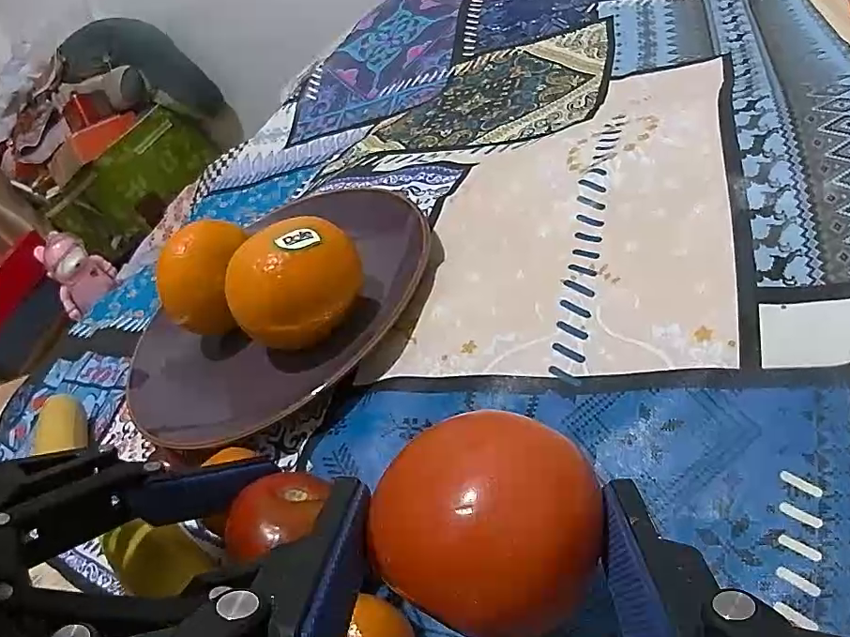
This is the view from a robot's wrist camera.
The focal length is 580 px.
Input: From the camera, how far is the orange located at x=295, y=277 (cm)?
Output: Close to 24.7 cm.
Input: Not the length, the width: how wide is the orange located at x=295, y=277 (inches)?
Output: Close to 2.6 in.
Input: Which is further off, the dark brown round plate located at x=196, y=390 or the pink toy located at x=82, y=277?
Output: The pink toy is deeper.
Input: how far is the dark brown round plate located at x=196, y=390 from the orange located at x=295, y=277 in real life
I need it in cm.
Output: About 9.8 cm, straight-line.
